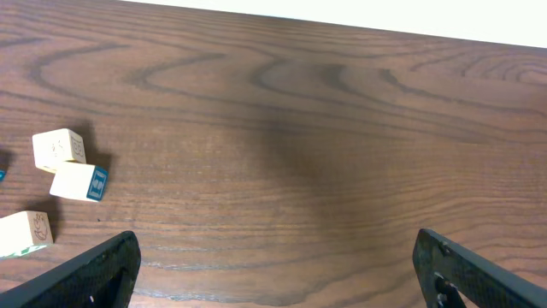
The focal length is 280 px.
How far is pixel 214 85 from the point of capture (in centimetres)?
32.1

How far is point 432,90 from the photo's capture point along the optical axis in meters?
0.364

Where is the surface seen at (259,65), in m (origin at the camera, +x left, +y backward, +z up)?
(0.014, -0.337, 0.106)

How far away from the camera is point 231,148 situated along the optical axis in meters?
0.303

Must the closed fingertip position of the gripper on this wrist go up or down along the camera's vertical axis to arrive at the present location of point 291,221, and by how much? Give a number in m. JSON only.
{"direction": "down", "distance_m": 0.037}

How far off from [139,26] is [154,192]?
19.9cm

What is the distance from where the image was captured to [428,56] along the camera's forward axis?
38.0cm

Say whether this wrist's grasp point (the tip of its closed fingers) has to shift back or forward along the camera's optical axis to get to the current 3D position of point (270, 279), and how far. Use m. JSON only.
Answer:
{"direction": "forward", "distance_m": 0.177}

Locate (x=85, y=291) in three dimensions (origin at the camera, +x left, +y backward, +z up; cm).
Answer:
(4.7, -7.0, -3.5)

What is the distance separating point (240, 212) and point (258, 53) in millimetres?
193

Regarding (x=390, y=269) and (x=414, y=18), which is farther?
(x=414, y=18)

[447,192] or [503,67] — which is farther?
[503,67]

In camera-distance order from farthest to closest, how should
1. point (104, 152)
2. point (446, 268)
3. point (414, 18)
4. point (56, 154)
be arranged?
point (414, 18) → point (104, 152) → point (56, 154) → point (446, 268)

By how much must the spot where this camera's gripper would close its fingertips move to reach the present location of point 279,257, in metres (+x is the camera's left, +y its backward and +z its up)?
(-0.009, -0.184, -0.070)

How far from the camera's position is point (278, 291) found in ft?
0.885

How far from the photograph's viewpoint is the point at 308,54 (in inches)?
13.84

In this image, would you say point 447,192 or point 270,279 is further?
point 447,192

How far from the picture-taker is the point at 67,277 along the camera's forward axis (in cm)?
6.4

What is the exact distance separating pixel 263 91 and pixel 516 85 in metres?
0.361

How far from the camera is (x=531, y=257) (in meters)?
0.319

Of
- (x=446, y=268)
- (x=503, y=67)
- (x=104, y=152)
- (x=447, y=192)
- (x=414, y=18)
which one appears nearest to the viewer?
(x=446, y=268)

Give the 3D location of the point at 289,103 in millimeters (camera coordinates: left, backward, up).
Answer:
(-22, -329, 59)

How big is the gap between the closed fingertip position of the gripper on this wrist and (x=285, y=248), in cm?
19.8

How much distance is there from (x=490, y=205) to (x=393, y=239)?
0.447 feet

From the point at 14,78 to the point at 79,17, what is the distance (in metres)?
0.096

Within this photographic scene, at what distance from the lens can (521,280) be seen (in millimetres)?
62

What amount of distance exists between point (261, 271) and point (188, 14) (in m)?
0.310
